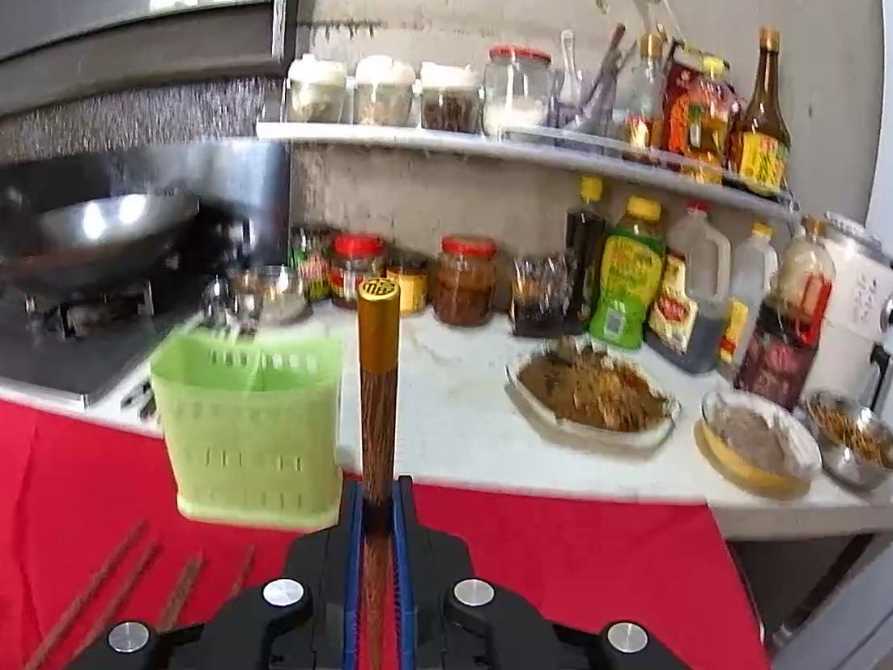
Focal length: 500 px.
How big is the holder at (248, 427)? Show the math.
Physical size ≈ 16.0 cm
Opposite edges: (245, 525), (246, 334)
Size in the image = sqrt((246 - 245)^2 + (525 - 334)^2) = 191 px
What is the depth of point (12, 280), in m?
0.547
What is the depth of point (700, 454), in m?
0.502
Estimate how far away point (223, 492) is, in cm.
38.7
